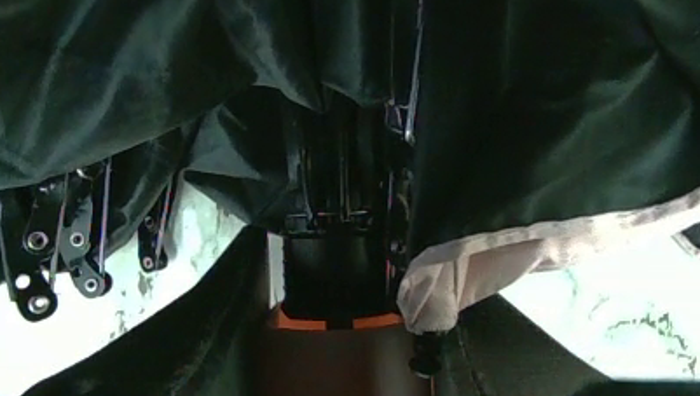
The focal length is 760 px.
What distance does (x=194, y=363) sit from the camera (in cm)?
8.0

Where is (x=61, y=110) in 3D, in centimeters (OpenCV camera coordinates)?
(-4.3, -1.3, 11.3)

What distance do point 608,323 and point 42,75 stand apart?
11.4 centimetres

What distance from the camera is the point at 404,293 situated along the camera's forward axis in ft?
0.350

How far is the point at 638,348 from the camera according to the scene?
0.152 m

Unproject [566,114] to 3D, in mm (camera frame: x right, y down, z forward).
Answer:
(29, -11, 99)

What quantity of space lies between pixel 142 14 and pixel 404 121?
0.041 m

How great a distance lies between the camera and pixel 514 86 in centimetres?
10.3

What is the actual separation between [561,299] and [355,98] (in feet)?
0.238

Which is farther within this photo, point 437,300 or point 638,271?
point 638,271

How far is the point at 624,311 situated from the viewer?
0.499 ft

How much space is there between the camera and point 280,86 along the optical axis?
110mm

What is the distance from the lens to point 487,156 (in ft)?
0.339

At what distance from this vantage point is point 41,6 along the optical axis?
0.363 feet

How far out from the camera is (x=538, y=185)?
0.100 meters

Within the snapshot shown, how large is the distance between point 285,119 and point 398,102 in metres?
0.019

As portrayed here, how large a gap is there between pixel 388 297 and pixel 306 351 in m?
0.023

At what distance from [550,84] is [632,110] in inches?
0.45

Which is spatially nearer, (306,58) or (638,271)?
(306,58)

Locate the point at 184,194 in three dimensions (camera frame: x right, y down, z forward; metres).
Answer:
(-0.036, -0.001, 0.169)
